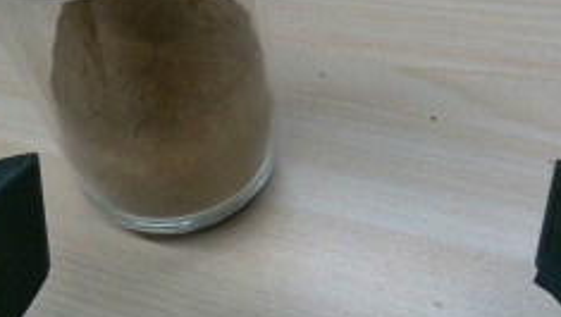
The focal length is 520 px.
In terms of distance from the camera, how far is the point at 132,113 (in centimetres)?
14.0

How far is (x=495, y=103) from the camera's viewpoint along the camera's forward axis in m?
0.223

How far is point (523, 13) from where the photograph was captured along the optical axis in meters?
0.267

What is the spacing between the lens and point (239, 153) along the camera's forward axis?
0.169 m

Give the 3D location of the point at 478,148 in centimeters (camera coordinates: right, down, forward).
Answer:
(7.6, -0.4, 20.7)

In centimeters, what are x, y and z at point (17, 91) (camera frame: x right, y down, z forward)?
(-12.9, -3.3, 24.6)

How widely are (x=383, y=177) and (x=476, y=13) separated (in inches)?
4.90

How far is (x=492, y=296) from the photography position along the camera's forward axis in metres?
0.165

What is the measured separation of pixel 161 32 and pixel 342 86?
5.00 inches

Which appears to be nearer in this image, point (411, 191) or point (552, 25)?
point (411, 191)

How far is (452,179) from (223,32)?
0.354ft

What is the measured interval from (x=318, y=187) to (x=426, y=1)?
142 mm

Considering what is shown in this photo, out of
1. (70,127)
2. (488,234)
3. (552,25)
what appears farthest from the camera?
(552,25)

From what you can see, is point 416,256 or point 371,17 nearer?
point 416,256

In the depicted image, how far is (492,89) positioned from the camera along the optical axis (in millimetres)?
229

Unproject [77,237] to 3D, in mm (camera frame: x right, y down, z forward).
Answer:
(-76, 29, 190)

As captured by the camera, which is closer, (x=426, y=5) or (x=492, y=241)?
(x=492, y=241)

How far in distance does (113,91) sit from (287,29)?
6.05 inches

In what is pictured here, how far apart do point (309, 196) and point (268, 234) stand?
0.073ft

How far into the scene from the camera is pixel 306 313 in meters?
0.165

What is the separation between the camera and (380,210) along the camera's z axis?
7.46 inches

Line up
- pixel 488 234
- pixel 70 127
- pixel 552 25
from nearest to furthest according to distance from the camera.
pixel 70 127 → pixel 488 234 → pixel 552 25

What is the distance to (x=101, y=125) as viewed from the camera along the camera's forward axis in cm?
14.3
